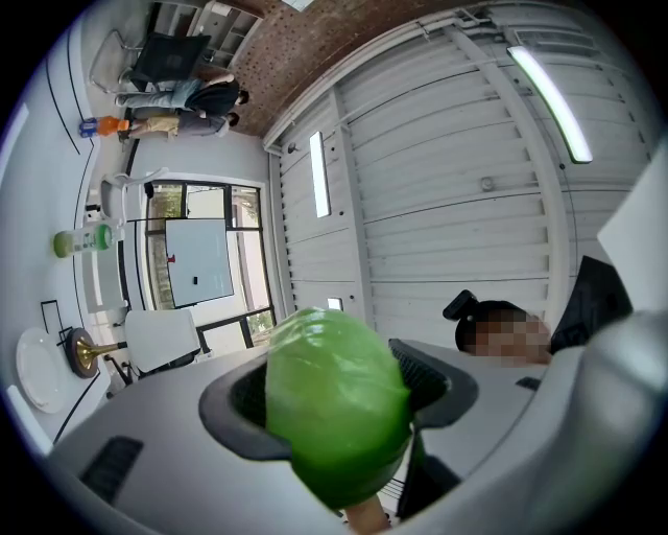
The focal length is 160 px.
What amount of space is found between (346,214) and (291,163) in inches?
71.70

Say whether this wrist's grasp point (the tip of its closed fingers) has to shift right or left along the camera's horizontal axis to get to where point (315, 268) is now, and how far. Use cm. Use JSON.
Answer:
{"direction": "left", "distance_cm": 35.6}

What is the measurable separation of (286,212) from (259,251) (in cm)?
99.7

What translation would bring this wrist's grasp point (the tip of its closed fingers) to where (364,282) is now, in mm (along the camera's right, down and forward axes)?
(329, 131, 1748)

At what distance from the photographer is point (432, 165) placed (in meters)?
1.270

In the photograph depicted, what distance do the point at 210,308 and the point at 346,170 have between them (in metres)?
3.148

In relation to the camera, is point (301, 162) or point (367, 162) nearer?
point (367, 162)

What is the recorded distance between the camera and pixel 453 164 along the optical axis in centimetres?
114.0

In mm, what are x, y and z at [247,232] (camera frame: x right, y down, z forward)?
(-1814, -712, 2942)

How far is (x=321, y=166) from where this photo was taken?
1.744 meters

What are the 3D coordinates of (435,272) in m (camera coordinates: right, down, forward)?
(0.994, 0.050, 1.430)

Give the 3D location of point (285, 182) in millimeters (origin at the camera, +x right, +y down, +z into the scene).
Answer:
(-1049, -1747, 2929)

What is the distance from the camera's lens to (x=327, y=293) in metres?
2.511

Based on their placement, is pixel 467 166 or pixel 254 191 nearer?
pixel 467 166

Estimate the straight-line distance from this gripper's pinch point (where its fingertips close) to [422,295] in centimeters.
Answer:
171.6

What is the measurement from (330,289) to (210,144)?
348.3 cm

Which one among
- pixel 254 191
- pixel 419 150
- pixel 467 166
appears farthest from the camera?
pixel 254 191

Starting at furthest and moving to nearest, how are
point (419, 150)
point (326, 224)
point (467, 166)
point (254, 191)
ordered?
point (254, 191)
point (326, 224)
point (419, 150)
point (467, 166)

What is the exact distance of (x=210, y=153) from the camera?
203.7 centimetres

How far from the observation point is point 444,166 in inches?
47.37

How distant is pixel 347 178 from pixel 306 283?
1.884 m

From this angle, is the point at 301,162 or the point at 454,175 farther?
the point at 301,162

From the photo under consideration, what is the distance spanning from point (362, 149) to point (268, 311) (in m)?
3.412

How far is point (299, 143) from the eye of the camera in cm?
251.5

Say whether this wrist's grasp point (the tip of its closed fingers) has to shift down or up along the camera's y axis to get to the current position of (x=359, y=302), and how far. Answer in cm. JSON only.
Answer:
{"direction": "down", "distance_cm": 37.6}

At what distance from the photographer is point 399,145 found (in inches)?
56.60

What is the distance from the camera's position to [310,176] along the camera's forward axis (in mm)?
2415
